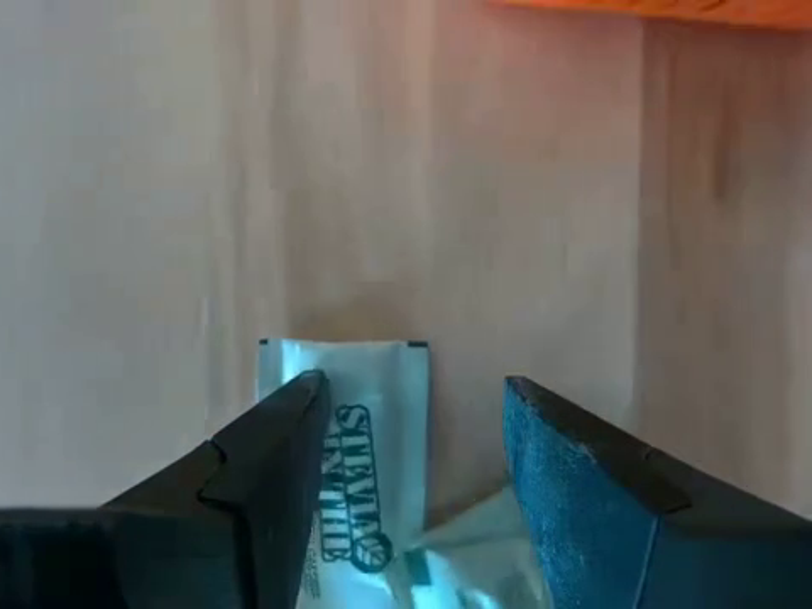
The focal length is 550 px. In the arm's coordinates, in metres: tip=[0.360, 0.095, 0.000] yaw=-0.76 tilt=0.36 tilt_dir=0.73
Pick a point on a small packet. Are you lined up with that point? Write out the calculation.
Small packet: pixel (373, 496)
Where the gripper would land: (421, 404)
Offset right in the picture ~ -0.010 m
Offset up in the picture ~ -0.018 m
Picture right, in the arm's axes = (cos(yaw), sin(yaw)) = (cos(-0.76), sin(-0.76)) = (0.725, -0.689)
Picture up, in the arm's axes = (-sin(yaw), cos(yaw)) = (0.689, 0.725)
Move = offset right * picture right + offset up * picture up = -0.010 * (0.725, -0.689) + (-0.018) * (0.689, 0.725) = (-0.020, -0.006) m
New position = tip + move = (0.360, 0.095) + (-0.020, -0.006) = (0.340, 0.089) m
Length of the move = sqrt((-0.020)**2 + (-0.006)**2) = 0.021 m
Lined up (within 0.02 m)? 0.021 >= 0.02, so no
